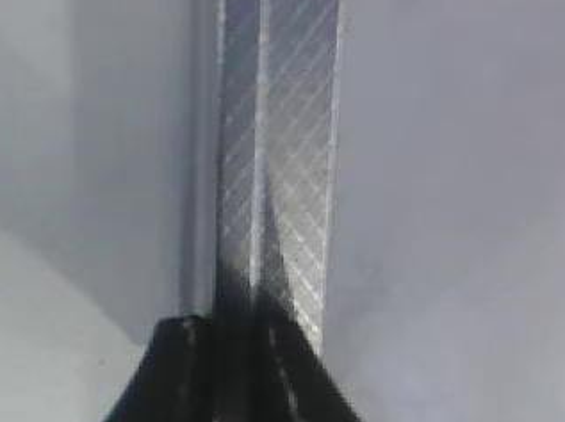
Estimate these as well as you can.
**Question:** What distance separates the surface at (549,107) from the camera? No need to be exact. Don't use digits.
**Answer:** one hundred thirty-two millimetres

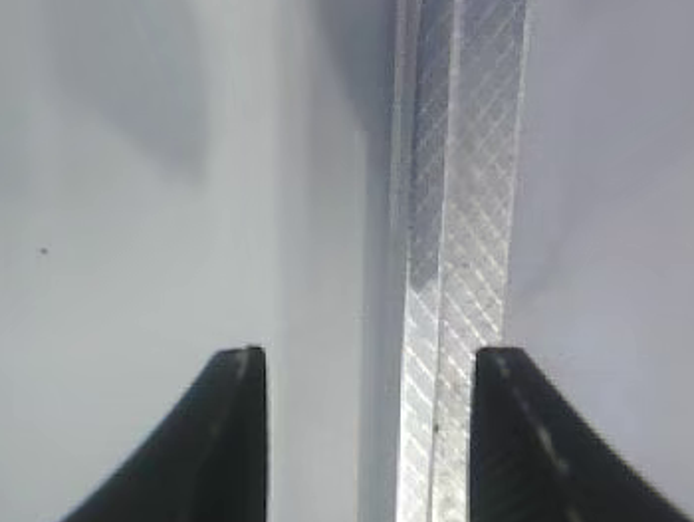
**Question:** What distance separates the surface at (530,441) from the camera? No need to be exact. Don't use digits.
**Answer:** ninety-five millimetres

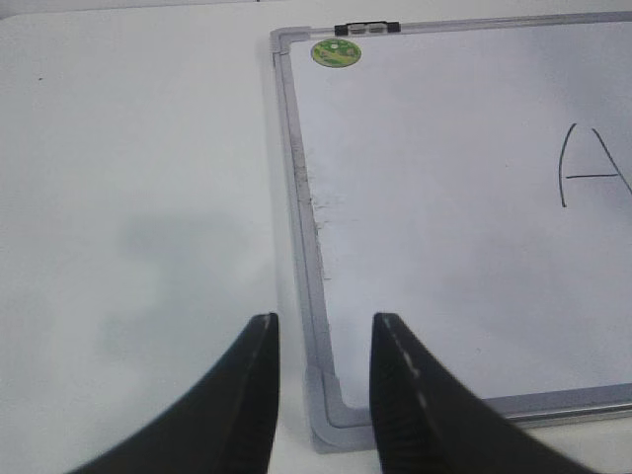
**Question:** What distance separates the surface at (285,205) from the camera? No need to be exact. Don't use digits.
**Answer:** four hundred five millimetres

